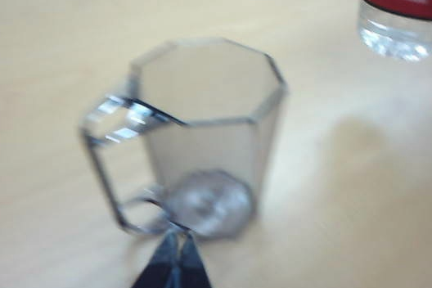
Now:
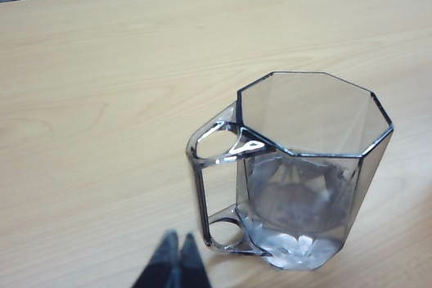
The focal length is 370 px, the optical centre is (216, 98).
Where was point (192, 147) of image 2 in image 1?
[87, 130]
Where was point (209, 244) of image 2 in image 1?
[124, 227]
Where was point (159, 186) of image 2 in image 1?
[76, 174]
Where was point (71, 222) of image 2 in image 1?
out of view
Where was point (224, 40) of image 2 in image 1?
[146, 17]
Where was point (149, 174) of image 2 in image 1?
[65, 163]
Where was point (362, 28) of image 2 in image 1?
out of view
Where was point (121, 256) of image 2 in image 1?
[34, 251]
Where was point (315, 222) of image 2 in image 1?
[224, 190]
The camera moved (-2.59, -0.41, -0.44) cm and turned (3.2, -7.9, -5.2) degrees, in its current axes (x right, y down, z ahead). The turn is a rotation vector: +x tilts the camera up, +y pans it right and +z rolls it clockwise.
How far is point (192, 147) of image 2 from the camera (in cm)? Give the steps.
Same point in image 1: (87, 130)
Lens distortion: small
Without the rotation = (87, 130) rotated by (-3.2, 7.9, 5.2) degrees = (138, 140)
Shift in x = 138 - 192 = -54 px
Pixels from centre = 138 - 216 = -78 px
Depth = (focal length * move right - pixels from centre * move ahead) / shift = (370 * (-2.59) - (-78) * (-0.44)) / (-54) = (-958.3 - 34.32) / (-54) = -992.62 / (-54) = 18.4 cm
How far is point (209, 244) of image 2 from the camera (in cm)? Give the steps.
Same point in image 1: (124, 227)
Lens distortion: small
Without the rotation = (124, 227) rotated by (-3.2, 7.9, 5.2) degrees = (163, 240)
Shift in x = 163 - 209 = -46 px
Pixels from centre = 163 - 216 = -53 px
Depth = (focal length * move right - pixels from centre * move ahead) / shift = (370 * (-2.59) - (-53) * (-0.44)) / (-46) = (-958.3 - 23.32) / (-46) = -981.62 / (-46) = 21.3 cm
